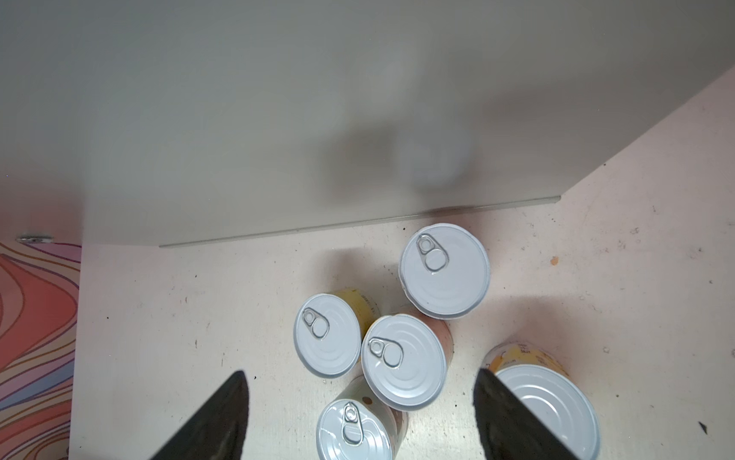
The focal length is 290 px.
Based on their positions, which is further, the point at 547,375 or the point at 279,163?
the point at 547,375

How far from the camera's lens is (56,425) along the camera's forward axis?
548 millimetres

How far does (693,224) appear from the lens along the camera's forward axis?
24.1 centimetres

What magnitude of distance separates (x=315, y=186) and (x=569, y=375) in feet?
0.873

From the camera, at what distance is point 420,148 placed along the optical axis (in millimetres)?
124

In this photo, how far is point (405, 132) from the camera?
0.107 meters

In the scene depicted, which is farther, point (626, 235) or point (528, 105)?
point (626, 235)

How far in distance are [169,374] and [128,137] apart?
47.3 centimetres

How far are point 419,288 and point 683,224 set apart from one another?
0.216m

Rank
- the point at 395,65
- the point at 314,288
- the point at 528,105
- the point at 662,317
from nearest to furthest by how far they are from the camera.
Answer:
the point at 395,65
the point at 528,105
the point at 662,317
the point at 314,288

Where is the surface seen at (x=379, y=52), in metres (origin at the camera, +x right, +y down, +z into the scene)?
(0.002, -0.037, 0.064)

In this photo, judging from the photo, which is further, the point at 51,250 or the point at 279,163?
the point at 51,250

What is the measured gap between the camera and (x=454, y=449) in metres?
0.288

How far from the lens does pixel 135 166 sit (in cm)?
11.8

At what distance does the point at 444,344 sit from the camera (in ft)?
0.822

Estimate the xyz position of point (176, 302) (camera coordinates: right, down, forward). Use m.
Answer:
(-0.302, 0.106, 0.443)

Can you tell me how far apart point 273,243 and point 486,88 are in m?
0.349

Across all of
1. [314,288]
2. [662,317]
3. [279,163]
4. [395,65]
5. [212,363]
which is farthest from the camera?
[212,363]

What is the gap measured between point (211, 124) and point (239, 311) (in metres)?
0.360

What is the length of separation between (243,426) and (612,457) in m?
0.308

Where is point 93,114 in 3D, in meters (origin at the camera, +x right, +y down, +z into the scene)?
(-0.078, -0.031, 0.078)

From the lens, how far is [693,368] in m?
0.235

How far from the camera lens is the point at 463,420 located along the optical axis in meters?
0.287
